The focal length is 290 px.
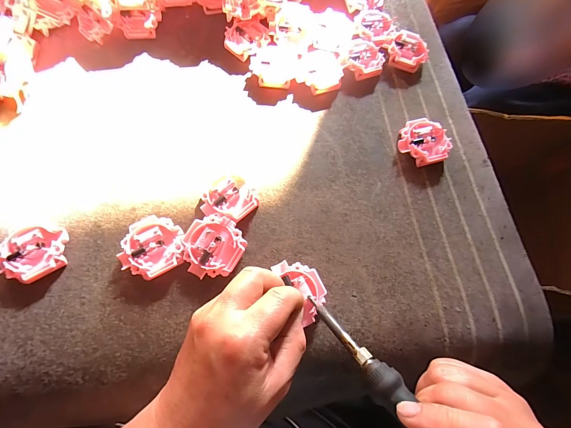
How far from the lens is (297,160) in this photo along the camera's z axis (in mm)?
302

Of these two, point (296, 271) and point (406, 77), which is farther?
point (406, 77)

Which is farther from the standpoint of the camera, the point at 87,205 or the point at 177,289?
the point at 87,205

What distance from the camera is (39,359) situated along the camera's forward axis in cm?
22.9

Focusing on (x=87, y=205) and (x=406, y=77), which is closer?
(x=87, y=205)

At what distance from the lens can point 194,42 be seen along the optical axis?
36.0 cm

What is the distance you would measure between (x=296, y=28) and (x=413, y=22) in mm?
169

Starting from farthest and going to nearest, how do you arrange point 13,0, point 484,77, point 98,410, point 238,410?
point 484,77 → point 13,0 → point 98,410 → point 238,410

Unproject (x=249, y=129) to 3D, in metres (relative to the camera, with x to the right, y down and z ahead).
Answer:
(-0.040, -0.093, 0.317)

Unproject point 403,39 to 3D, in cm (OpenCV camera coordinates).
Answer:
(14.5, -21.5, 35.2)

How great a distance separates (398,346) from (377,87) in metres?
0.284

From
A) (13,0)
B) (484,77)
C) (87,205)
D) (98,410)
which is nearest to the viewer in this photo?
(98,410)

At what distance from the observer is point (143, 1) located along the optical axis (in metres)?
0.335

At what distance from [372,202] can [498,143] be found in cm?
76.6

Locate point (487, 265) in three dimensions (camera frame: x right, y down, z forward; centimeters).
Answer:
(19.1, 4.8, 27.1)

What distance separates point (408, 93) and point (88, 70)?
380 millimetres

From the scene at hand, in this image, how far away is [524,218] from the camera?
29.99 inches

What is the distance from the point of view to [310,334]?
24.3cm

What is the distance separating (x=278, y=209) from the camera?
0.283 metres

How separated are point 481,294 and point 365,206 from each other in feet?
0.425

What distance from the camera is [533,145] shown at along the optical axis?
732 mm

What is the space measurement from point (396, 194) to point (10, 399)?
0.378 metres

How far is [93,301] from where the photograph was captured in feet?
0.806
